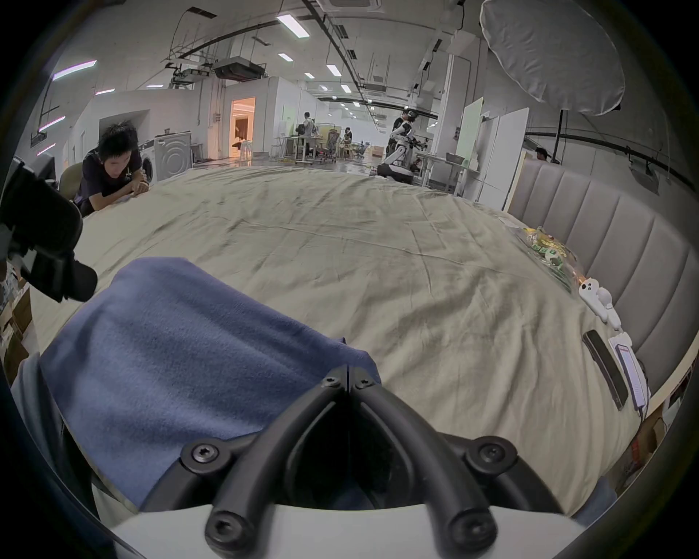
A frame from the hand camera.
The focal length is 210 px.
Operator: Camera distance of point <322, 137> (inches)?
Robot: 197.1 in
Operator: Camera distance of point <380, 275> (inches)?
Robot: 9.5 in
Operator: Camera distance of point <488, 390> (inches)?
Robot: 5.2 in
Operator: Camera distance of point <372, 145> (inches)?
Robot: 225.3 in
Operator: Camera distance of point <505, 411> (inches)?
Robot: 4.5 in
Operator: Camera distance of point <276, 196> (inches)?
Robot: 17.5 in
